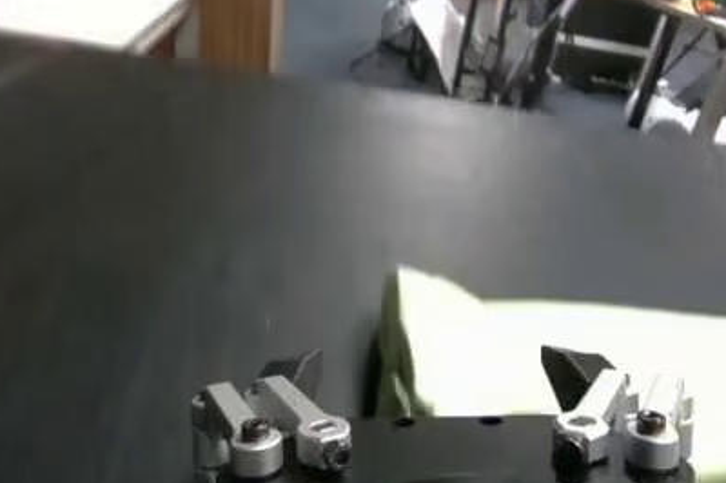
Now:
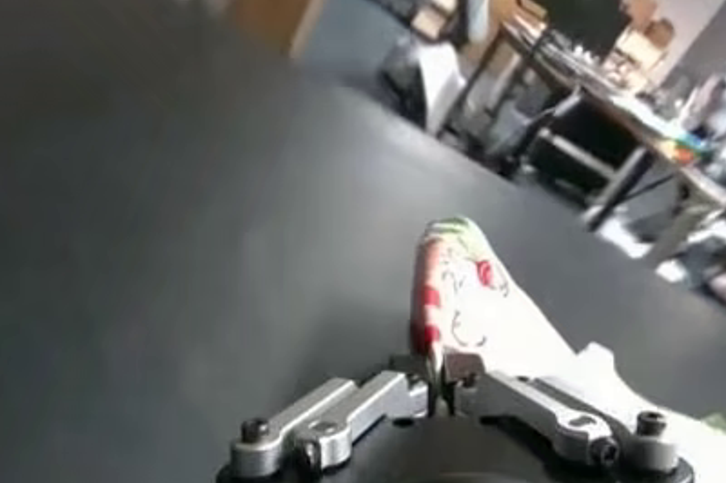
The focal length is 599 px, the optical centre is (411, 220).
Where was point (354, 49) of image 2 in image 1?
[348, 32]
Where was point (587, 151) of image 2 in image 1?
[609, 39]
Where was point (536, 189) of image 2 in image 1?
[570, 98]
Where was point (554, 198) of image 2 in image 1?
[592, 99]
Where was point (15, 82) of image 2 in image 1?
out of view
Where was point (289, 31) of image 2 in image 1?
[264, 41]
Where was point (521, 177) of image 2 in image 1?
[550, 92]
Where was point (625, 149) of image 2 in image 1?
[649, 21]
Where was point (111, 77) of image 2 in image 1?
[83, 156]
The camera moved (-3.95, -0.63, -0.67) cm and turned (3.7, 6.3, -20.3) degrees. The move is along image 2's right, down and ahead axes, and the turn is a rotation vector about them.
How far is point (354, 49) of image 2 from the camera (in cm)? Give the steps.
In image 1: (348, 32)
Lens distortion: small
Corrected for the turn = (348, 32) rotated by (-3.7, -6.3, 20.3) degrees = (346, 50)
Shift in x = 346 - 354 = -8 px, too small to triangulate
Depth by eye ≈ 412.6 cm
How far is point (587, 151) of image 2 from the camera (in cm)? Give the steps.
In image 1: (609, 39)
Lens distortion: small
Corrected for the turn = (609, 39) rotated by (-3.7, -6.3, 20.3) degrees = (578, 149)
Shift in x = 578 - 587 = -9 px, too small to triangulate
Depth by eye ≈ 406.1 cm
